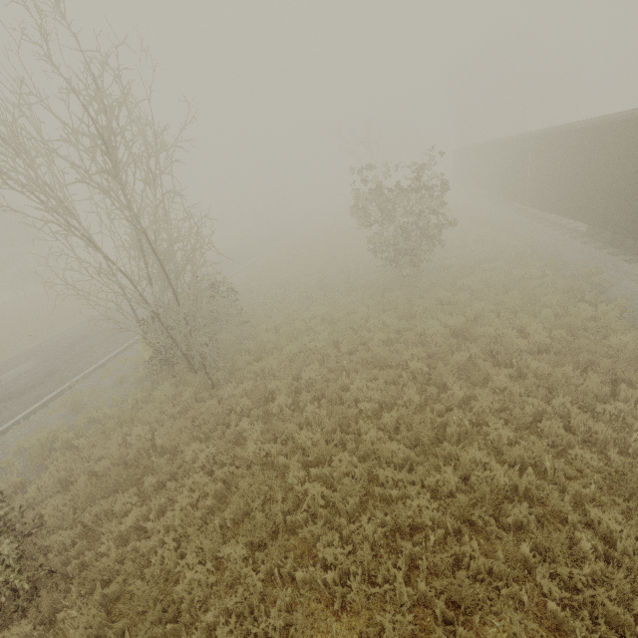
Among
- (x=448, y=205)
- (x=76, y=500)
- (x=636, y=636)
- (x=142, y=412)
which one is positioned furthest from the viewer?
(x=448, y=205)

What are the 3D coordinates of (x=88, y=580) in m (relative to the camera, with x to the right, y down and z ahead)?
(-3.88, 4.40, 5.36)

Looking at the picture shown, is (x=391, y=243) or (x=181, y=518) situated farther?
(x=391, y=243)

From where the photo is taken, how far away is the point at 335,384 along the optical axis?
9367 mm

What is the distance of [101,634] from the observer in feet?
15.7

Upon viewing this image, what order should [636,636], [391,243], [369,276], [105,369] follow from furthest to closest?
1. [369,276]
2. [391,243]
3. [105,369]
4. [636,636]

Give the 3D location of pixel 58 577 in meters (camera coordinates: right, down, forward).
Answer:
(-4.59, 4.56, 5.62)

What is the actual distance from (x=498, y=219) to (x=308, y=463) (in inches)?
894

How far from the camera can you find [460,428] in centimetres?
716

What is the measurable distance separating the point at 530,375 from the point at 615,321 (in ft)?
13.3

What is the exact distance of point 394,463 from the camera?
6633 mm

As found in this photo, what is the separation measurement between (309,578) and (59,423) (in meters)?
8.97

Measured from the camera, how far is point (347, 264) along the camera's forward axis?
19297mm

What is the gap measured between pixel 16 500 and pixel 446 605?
9.27 m

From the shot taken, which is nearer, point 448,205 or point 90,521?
point 90,521

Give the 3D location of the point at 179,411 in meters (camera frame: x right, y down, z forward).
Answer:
(-4.24, 2.81, 9.73)

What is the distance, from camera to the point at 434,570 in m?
4.85

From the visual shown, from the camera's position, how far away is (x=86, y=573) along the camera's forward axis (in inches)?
213

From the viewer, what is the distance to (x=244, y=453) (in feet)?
23.2

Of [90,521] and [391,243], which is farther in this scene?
[391,243]

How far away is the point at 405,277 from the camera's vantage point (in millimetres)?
15367

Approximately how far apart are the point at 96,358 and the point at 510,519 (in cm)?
1574
